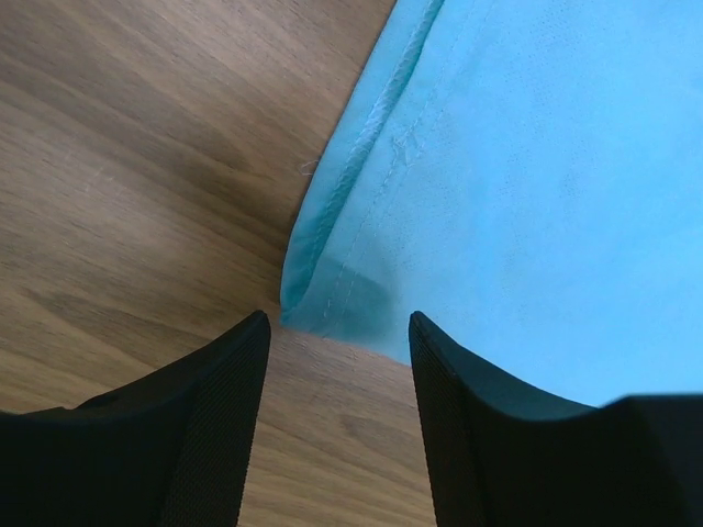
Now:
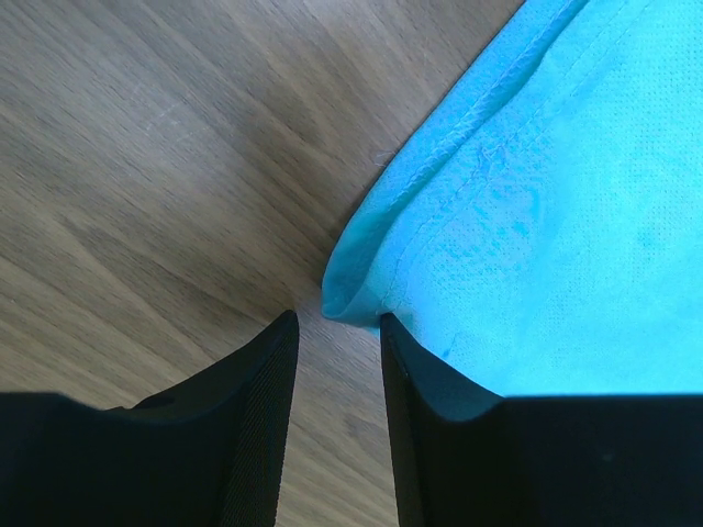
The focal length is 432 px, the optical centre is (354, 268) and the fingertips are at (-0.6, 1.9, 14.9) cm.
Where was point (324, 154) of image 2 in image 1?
[254, 176]
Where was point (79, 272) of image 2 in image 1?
[53, 338]
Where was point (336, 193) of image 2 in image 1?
[274, 209]
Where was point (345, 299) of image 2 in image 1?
[302, 304]
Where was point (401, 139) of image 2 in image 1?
[320, 147]
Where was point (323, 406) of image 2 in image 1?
[317, 413]
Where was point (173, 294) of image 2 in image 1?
[146, 338]
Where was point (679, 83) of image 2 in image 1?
[552, 42]
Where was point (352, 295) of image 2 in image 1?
[306, 298]
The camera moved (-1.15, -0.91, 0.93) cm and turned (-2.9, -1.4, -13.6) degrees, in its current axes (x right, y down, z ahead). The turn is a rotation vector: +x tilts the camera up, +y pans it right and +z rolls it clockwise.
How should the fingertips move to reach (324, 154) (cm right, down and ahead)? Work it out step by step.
In image 1: (254, 176)
Lens distortion: small
Corrected for the turn = (254, 176) rotated by (2.9, 1.4, 13.6) degrees = (291, 134)
Shift in x = 291 - 324 = -33 px
Pixels from centre = 291 - 354 = -63 px
Depth = (focal length * move right - pixels from centre * move ahead) / shift = (432 * (-1.15) - (-63) * 0.93) / (-33) = (-496.8 - (-58.59)) / (-33) = -438.21 / (-33) = 13.3 cm
Right of the camera = (x - centre x) * depth / focal length = (324 - 354) * 13.3 / 432 = -0.9 cm
Down from the camera = (y - centre y) * depth / focal length = (154 - 268) * 13.3 / 432 = -3.5 cm
From the fingertips = (right, down, depth) - fingertips = (-0.9, -3.5, 13.3) - (-0.6, 1.9, 14.9) = (-0.3, -5.4, -1.6) cm
If I closed now, would that point be between the fingertips? no
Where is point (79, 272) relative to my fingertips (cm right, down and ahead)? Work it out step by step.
In image 1: (53, 338)
Lens distortion: small
Corrected for the turn = (53, 338) rotated by (2.9, 1.4, 13.6) degrees = (64, 245)
Shift in y = 245 - 272 = -27 px
Pixels from centre = 245 - 268 = -23 px
Depth = (focal length * move down - pixels from centre * move ahead) / shift = (432 * (-0.91) - (-23) * 0.93) / (-27) = (-393.12 - (-21.39)) / (-27) = -371.73 / (-27) = 13.8 cm
Right of the camera = (x - centre x) * depth / focal length = (79 - 354) * 13.8 / 432 = -8.8 cm
Down from the camera = (y - centre y) * depth / focal length = (272 - 268) * 13.8 / 432 = 0.1 cm
From the fingertips = (right, down, depth) - fingertips = (-8.8, 0.1, 13.8) - (-0.6, 1.9, 14.9) = (-8.2, -1.8, -1.1) cm
If I closed now, would that point be between the fingertips? no
